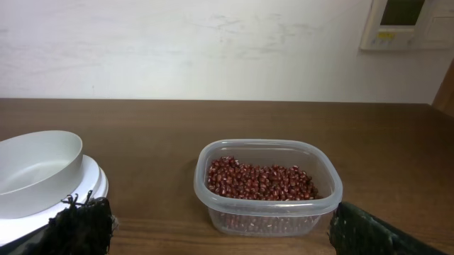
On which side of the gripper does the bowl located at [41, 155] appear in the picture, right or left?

left

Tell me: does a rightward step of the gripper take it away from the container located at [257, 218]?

no

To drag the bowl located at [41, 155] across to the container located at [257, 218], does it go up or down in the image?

down

